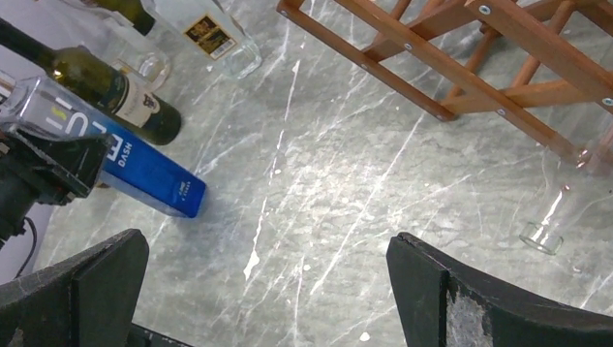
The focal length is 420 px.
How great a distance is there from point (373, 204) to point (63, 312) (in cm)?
43.1

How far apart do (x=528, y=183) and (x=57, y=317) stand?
1.457 feet

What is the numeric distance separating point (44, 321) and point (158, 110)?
2.027ft

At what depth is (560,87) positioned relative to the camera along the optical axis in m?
0.321

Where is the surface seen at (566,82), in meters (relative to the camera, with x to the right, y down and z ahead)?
(0.186, -0.065, 0.314)

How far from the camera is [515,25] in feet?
0.881

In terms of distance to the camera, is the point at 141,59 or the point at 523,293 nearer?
the point at 523,293

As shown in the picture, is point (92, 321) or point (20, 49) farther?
point (20, 49)

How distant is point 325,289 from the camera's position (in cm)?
49.1

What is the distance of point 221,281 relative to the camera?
561 mm

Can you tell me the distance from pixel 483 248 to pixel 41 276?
417 millimetres

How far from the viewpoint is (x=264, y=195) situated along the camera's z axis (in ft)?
1.892

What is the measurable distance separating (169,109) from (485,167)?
1.593 ft

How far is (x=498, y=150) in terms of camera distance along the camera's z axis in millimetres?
459

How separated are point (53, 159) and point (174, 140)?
0.973 feet

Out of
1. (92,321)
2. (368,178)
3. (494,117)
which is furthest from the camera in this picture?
(368,178)

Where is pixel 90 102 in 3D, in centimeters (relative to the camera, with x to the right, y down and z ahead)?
(-30.4, -10.0, 57.4)

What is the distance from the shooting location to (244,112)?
64.7 centimetres

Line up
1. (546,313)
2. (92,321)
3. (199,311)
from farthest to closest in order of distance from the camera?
(199,311) > (92,321) > (546,313)

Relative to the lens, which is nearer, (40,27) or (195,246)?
(195,246)

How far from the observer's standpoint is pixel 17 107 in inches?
15.97

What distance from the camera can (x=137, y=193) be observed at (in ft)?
1.768

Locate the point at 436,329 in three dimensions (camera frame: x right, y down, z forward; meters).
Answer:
(0.032, 0.039, 0.105)
